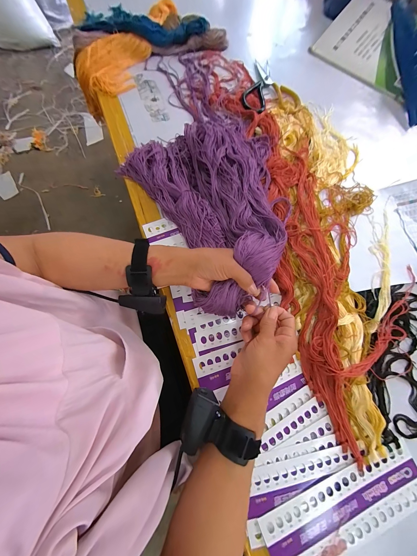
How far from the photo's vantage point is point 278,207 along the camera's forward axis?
41.0 cm

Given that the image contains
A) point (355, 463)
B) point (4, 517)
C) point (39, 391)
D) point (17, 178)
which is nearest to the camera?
point (4, 517)

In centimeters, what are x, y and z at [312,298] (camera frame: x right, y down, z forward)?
(18.1, 3.6, 37.0)

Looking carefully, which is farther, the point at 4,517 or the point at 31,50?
the point at 31,50

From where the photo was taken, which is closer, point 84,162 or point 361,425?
point 361,425

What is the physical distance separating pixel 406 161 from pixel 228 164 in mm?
437

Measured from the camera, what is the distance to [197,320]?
1.200ft

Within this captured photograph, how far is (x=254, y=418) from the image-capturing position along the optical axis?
0.254 meters

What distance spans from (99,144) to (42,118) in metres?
0.514

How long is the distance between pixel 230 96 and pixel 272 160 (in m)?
0.233

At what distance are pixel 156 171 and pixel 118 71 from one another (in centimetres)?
38.1

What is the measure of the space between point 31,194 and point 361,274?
1.703m

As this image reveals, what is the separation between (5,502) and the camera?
0.366 feet

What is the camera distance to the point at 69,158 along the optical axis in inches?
54.31

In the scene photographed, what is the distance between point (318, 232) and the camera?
38.7 cm

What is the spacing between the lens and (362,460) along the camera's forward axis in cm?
31.0

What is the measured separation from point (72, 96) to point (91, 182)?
0.755 m

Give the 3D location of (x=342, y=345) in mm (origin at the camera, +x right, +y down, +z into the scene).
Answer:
(219, 110, 347)

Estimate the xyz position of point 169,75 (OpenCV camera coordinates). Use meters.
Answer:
(-0.102, -0.529, 0.556)

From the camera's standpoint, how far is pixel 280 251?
1.110 feet

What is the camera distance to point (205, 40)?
0.572 meters

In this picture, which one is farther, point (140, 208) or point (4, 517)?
point (140, 208)

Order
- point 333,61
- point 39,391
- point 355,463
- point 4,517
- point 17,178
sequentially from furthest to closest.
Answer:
point 17,178 → point 333,61 → point 355,463 → point 39,391 → point 4,517
